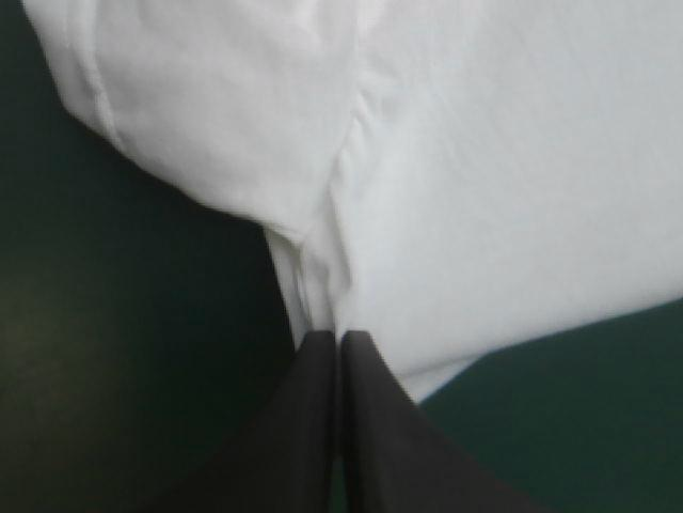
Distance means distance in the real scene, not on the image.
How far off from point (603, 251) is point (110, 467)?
6.42 inches

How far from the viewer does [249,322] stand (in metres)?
0.156

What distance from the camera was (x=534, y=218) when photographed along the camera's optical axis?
16.7 centimetres

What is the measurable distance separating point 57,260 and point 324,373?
0.309 feet

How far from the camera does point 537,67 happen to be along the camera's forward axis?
168mm

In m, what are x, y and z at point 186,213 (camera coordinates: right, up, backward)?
(-0.044, 0.005, -0.154)

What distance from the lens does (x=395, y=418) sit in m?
0.081

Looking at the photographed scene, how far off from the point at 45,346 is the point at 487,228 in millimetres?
133

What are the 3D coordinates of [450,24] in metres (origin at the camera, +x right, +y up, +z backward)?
(0.034, 0.062, -0.160)

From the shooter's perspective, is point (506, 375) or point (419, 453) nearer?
point (419, 453)

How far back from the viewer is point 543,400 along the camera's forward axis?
171mm

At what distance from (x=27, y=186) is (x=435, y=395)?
0.134m

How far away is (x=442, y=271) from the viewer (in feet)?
0.521

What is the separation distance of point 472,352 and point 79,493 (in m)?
0.120

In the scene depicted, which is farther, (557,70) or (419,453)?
(557,70)

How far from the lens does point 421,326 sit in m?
0.155

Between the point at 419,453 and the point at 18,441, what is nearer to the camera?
the point at 419,453

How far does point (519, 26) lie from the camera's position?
16.6 centimetres

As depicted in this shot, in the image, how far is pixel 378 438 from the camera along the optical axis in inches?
2.95

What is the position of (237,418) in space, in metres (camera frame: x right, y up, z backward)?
(-0.029, -0.055, -0.156)

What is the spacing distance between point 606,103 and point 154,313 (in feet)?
0.509
